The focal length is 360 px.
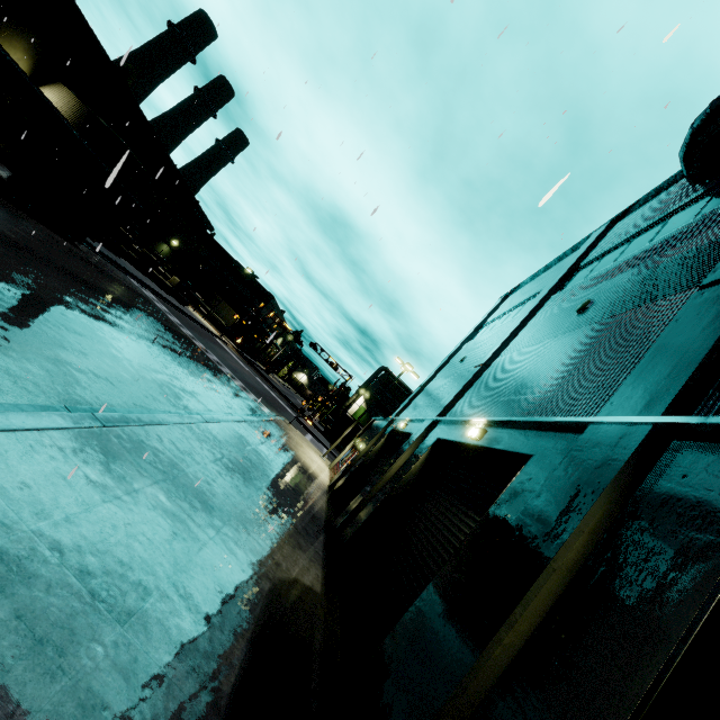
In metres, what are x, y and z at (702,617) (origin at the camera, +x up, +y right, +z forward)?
(-1.67, 2.22, 2.34)

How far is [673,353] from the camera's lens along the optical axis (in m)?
4.30

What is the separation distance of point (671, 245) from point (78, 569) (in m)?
10.9

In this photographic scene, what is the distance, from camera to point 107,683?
9.21 ft

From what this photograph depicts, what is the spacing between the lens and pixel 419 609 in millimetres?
4824

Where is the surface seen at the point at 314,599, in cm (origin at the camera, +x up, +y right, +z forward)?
(-458, -87, 690)

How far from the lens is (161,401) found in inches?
396

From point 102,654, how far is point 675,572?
454 centimetres

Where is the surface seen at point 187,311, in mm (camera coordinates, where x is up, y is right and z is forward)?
(5544, -19562, 40781)

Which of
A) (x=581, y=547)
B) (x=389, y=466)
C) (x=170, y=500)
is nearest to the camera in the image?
(x=581, y=547)

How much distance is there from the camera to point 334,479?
1884 centimetres

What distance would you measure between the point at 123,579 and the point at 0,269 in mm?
8958

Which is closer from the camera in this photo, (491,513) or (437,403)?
(491,513)

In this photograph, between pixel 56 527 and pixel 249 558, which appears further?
pixel 249 558

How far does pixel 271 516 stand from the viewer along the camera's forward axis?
8.67m

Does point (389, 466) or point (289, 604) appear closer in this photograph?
point (289, 604)

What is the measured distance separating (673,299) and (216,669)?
7959mm

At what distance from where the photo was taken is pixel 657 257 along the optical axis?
7.61 meters

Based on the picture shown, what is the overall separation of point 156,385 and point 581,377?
36.1 ft

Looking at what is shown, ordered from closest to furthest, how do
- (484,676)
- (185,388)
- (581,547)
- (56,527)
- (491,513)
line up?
(484,676) → (581,547) → (56,527) → (491,513) → (185,388)

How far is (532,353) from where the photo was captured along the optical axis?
30.6 feet

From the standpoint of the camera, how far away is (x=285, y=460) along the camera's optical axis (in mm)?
15586

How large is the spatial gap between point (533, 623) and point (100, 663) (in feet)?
12.0
